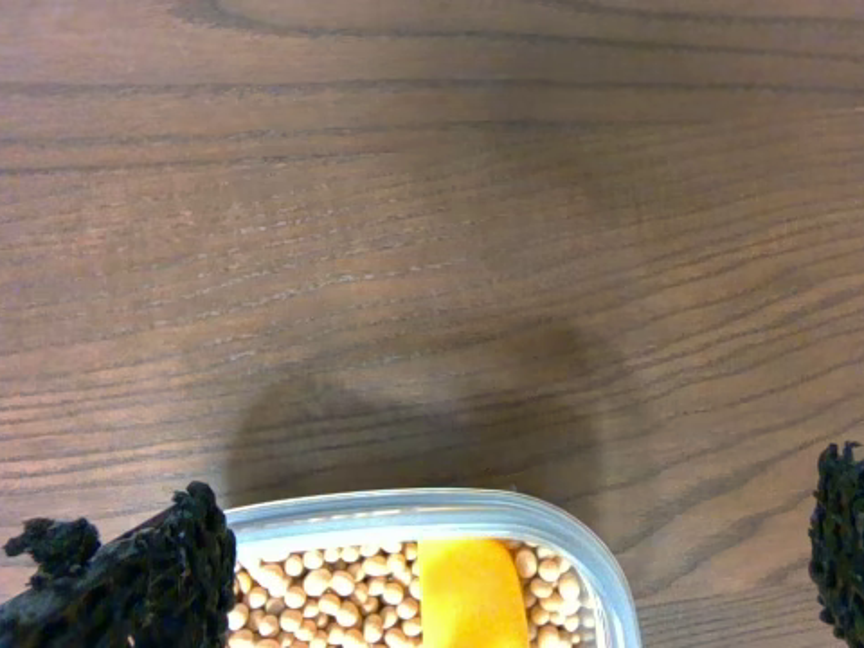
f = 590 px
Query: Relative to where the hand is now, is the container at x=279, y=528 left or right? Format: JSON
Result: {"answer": "left"}
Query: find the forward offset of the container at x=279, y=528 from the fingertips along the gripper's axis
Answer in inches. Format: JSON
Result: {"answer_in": 1.9}
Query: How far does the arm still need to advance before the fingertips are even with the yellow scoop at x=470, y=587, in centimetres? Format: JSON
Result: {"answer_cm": 4.8}
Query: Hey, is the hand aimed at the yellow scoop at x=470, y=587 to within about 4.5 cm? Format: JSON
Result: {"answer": false}
